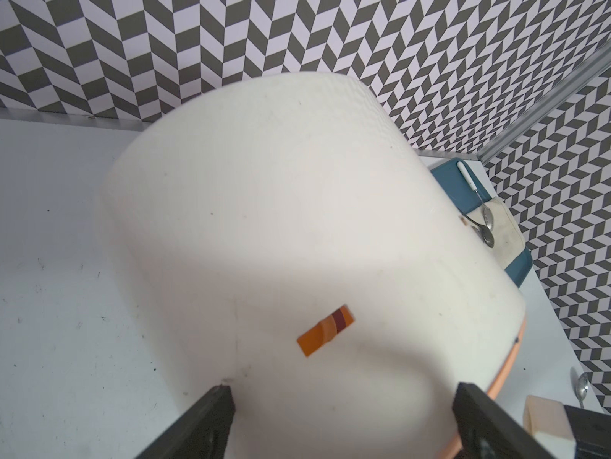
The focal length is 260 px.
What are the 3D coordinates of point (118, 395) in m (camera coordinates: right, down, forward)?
(-0.175, 0.146, 0.248)

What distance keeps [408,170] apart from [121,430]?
32.0cm

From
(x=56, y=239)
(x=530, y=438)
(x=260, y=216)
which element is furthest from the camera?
(x=56, y=239)

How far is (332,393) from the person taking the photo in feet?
0.296

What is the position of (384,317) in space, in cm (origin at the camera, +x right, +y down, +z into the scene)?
(3.2, 3.3, 10.0)

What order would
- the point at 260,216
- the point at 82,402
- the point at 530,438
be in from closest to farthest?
the point at 530,438 < the point at 260,216 < the point at 82,402

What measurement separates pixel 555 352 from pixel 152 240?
74.5 centimetres

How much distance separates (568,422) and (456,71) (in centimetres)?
49.7

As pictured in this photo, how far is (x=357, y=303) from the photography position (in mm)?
101

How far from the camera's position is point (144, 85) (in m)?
0.350

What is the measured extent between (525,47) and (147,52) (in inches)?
23.40

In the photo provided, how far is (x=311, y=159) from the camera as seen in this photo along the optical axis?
0.123 m

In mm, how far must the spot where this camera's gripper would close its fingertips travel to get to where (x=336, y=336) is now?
17

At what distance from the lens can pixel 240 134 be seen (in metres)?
0.122

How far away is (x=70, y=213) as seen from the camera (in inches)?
11.83

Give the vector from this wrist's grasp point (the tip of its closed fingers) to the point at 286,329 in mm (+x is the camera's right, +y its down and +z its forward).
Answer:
(-14, -18, 5)

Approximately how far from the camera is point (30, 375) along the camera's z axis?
0.776ft

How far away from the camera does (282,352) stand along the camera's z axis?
3.77 inches

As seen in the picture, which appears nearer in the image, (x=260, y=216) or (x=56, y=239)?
(x=260, y=216)

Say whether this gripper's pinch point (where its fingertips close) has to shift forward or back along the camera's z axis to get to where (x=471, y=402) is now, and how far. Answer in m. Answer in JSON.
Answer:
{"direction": "back", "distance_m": 0.019}

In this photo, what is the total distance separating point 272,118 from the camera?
126mm

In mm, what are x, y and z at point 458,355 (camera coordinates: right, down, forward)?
(63, 49, 100)

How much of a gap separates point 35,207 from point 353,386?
370mm

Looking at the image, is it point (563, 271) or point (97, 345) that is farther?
point (563, 271)

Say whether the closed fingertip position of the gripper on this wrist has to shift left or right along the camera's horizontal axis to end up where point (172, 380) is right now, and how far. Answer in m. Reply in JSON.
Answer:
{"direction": "left", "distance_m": 0.065}

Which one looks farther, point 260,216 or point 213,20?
point 213,20

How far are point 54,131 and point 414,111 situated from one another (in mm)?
560
